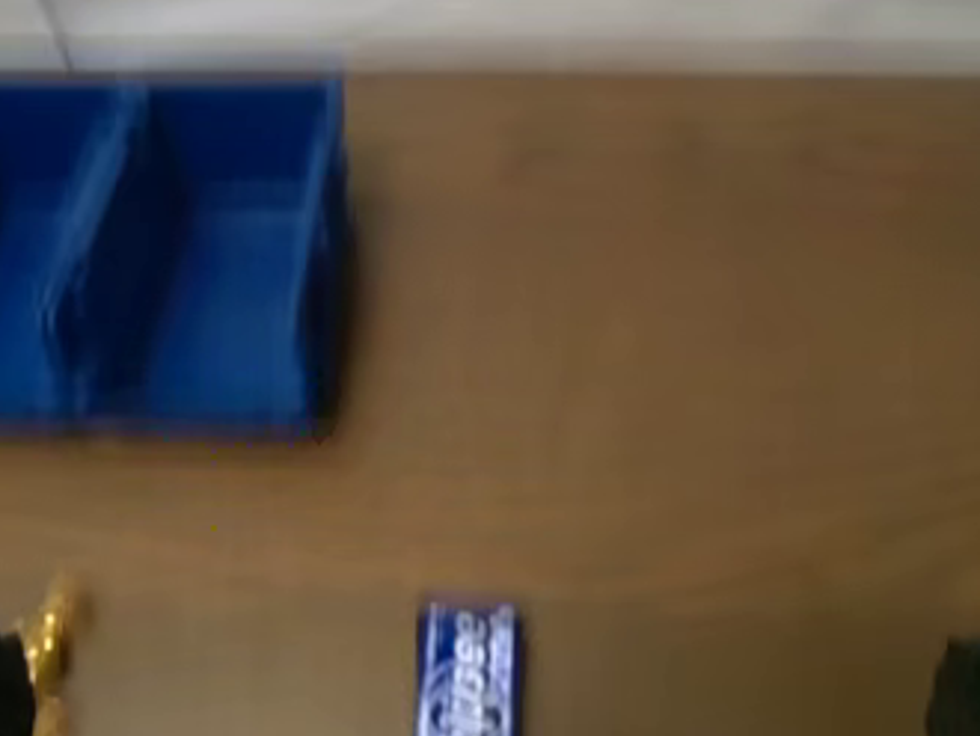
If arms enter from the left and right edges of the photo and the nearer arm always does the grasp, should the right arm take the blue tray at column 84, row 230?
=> no
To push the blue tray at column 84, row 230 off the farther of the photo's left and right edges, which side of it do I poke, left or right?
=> left
